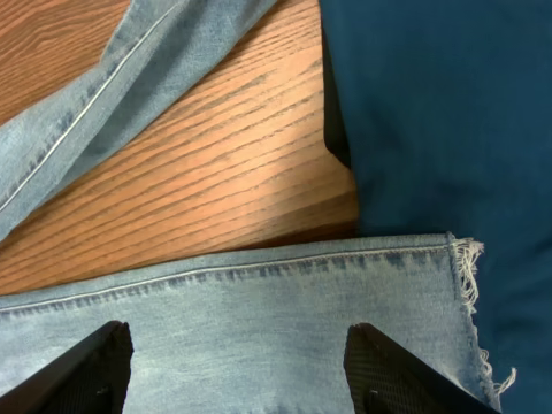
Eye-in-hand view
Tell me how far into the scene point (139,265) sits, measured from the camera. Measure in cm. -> Close to 30.0cm.
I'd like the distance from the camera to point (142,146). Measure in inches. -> Around 10.9in.
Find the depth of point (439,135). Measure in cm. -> Around 24.4cm.
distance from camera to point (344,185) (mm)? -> The depth is 271mm.
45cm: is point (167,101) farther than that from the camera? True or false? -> false
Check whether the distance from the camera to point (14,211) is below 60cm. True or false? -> true
